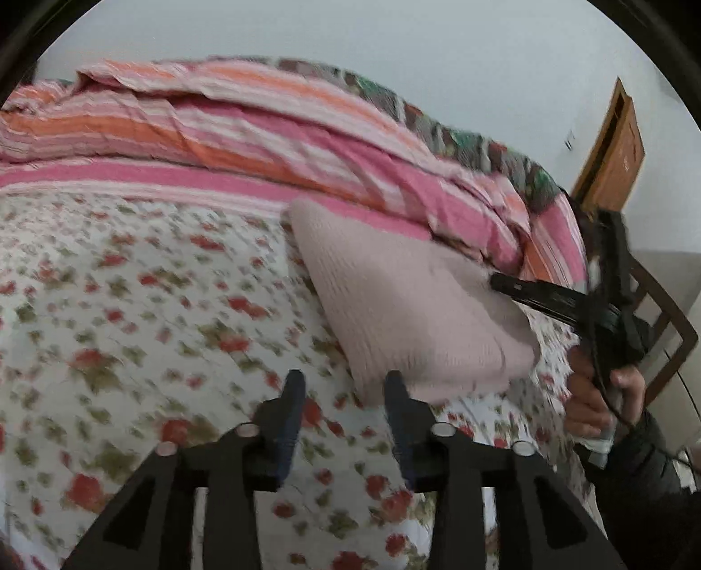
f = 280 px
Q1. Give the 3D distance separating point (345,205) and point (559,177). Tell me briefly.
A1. distance from point (345,205) to point (559,177) is roughly 125.3 cm

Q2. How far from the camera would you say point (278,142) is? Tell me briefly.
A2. Judging by eye, point (278,142) is 38.2 cm from the camera.

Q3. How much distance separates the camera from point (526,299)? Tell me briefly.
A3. The camera depth at point (526,299) is 20.9 cm.

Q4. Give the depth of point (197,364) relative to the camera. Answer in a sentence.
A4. In this image, the depth of point (197,364) is roughly 14.3 cm.

